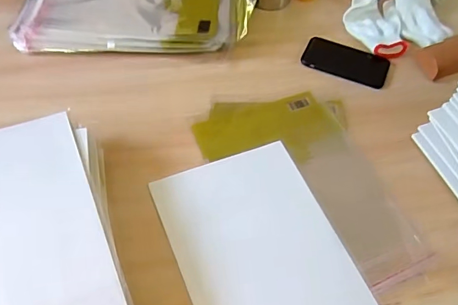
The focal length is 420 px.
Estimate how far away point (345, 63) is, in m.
0.751
